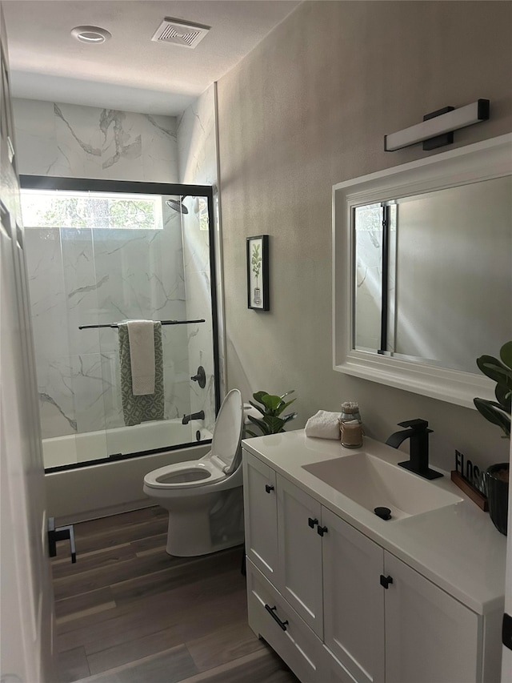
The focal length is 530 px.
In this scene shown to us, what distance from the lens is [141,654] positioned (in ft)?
7.25

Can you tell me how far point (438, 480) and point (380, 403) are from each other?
0.47 m

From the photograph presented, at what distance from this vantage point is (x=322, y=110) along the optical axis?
2404 millimetres

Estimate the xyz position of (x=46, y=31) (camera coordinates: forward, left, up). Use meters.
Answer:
(2.73, 1.09, 1.61)

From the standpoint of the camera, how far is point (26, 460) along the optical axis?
0.70 meters

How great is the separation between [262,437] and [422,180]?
1209 millimetres

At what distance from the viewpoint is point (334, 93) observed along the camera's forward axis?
2301mm

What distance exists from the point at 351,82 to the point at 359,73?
0.06 m

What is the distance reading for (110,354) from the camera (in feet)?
11.4

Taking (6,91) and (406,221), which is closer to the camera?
(6,91)

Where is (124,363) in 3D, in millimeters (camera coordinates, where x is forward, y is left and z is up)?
(3467, 866, -147)

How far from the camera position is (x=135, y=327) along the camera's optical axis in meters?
3.47

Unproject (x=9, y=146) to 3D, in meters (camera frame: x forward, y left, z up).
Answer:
(0.82, 0.38, 0.30)

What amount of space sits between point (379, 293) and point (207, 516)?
1632 mm

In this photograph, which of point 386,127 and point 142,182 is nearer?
point 386,127

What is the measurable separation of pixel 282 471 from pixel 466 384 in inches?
27.8

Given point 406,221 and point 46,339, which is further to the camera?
point 46,339

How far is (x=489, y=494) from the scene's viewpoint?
4.54 ft

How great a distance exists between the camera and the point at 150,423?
361 centimetres

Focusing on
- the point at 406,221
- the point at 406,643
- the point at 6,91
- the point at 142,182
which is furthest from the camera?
the point at 142,182

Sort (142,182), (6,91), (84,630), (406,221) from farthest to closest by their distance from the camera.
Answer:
(142,182) → (84,630) → (406,221) → (6,91)

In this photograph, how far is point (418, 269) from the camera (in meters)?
1.91

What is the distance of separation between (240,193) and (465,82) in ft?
5.94
